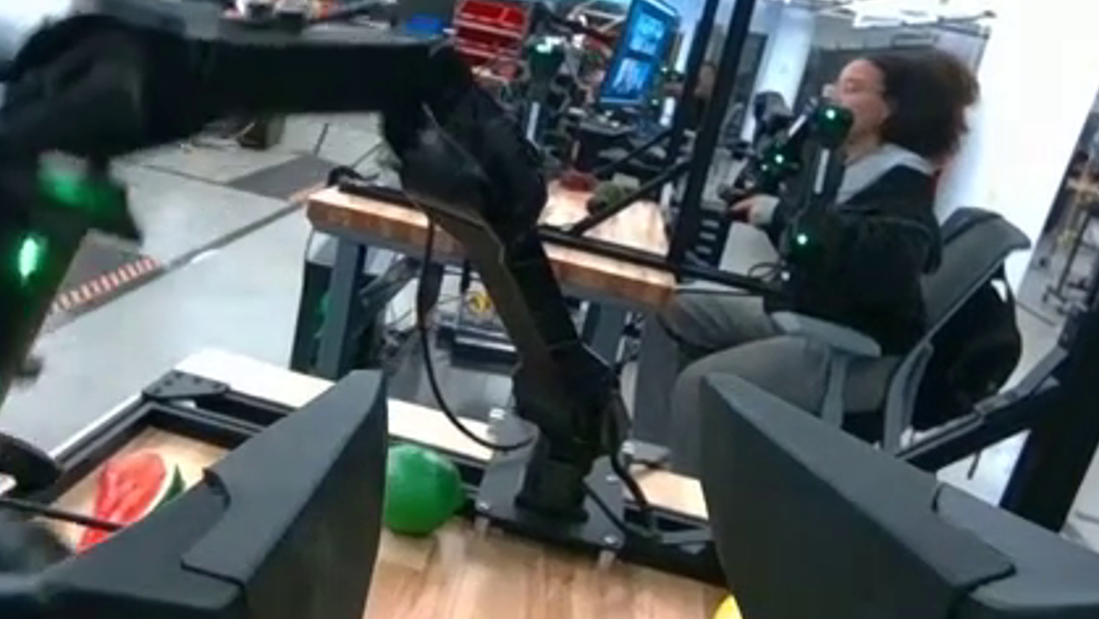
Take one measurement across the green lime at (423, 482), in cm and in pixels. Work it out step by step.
Physical span ≈ 6.7 cm
Edge pixels: (423, 449), (423, 533)
Apparent span = 533 - 449 = 84 px
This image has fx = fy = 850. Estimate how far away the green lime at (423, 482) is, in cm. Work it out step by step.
Distance from the camera = focal length × physical span / apparent span = 850 × 6.7 / 84 = 67.8 cm
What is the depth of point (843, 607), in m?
0.07
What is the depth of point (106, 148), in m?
0.31
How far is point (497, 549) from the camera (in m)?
0.70
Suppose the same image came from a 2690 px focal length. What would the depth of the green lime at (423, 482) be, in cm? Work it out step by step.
Distance from the camera = focal length × physical span / apparent span = 2690 × 6.7 / 84 = 214.6 cm
